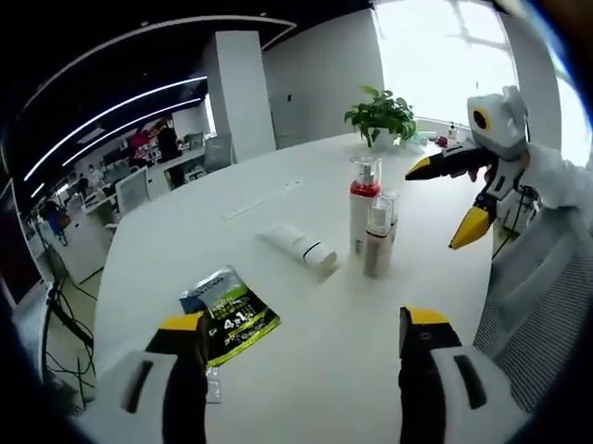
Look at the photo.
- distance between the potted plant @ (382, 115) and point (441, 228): 703 millimetres
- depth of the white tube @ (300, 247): 323 millimetres
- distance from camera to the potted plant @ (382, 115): 788 millimetres
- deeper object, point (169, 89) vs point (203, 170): point (169, 89)
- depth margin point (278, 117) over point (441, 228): 3024 millimetres
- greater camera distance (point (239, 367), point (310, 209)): point (310, 209)
